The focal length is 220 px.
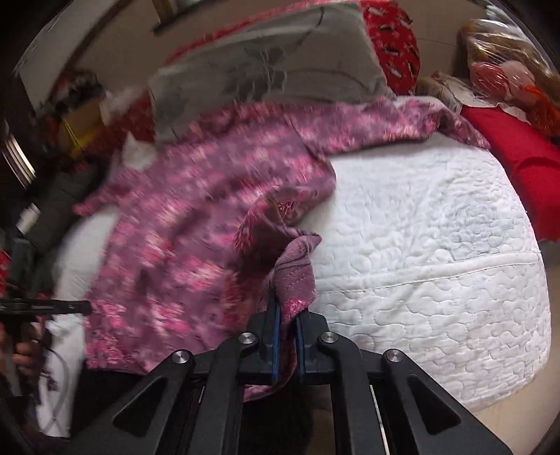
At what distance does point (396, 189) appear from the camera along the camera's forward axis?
220 millimetres

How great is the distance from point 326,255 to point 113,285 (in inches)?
11.67

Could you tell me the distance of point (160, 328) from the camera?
19.2cm

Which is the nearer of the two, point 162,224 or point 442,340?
point 442,340

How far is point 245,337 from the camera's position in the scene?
0.242 feet

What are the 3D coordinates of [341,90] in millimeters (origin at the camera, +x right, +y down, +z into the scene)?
(126, -318, 371)

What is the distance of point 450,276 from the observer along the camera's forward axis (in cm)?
15.2

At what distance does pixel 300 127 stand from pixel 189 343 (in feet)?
1.16

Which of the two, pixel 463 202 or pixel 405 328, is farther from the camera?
pixel 463 202

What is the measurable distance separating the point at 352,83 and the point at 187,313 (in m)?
0.50

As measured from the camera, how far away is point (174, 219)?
0.27 meters

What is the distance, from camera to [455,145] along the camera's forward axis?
23.7 centimetres

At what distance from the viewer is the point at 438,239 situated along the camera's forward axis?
17.4cm

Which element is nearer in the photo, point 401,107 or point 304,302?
point 304,302

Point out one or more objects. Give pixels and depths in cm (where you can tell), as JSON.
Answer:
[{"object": "red patterned pillow", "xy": [391, 31]}, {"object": "grey flowered pillow", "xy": [265, 66], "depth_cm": 36.0}, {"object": "white quilt", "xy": [437, 228], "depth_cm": 18.0}, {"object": "red cloth", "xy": [525, 157]}, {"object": "shirt", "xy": [196, 217], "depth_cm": 26.8}]

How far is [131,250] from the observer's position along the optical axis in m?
0.27

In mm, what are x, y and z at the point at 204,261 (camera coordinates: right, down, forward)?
(-87, 25, 226)

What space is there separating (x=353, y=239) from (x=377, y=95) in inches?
15.16
